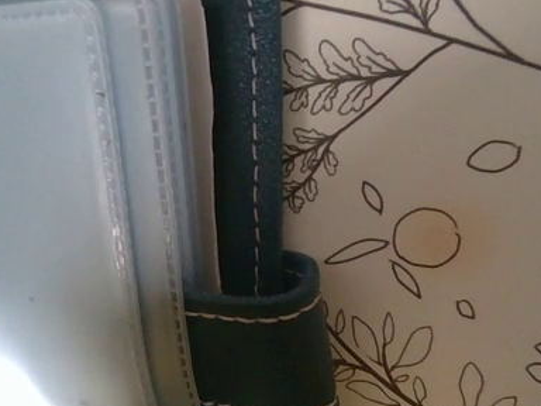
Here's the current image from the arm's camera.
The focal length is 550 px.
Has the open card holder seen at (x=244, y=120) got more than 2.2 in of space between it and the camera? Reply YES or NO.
YES

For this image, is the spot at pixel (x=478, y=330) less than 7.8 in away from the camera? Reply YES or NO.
YES

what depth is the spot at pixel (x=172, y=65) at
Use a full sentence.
The estimated depth of the spot at pixel (x=172, y=65) from the camera is 2.9 in.

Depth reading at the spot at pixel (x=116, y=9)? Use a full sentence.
Relative to the camera, the spot at pixel (x=116, y=9) sits at a depth of 2.9 in.

